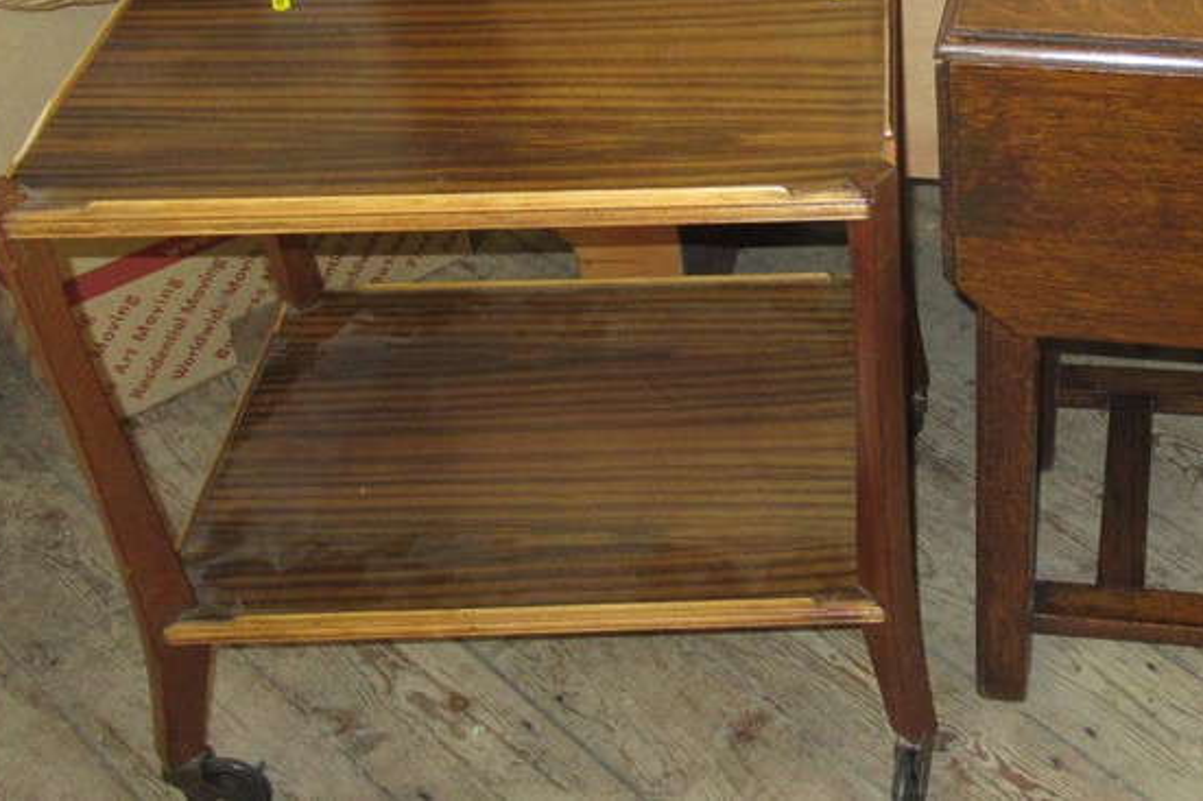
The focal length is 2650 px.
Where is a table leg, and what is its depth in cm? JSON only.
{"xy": [1005, 503], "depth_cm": 220.2}
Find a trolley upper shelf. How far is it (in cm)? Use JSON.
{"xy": [479, 79], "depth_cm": 201.5}
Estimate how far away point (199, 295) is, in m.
2.715
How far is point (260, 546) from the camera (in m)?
2.169
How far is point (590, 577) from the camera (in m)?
2.131
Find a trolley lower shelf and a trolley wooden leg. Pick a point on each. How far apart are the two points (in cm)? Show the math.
Trolley lower shelf: at (540, 465), depth ≈ 222.9 cm
Trolley wooden leg: at (112, 489), depth ≈ 202.8 cm
Difference across the image ≈ 29.9 cm
Depth difference = 222.9 - 202.8 = 20.1 cm
Total distance = √(difference across the image² + depth difference²) = √(29.9² + 20.1²) = 36.0 cm
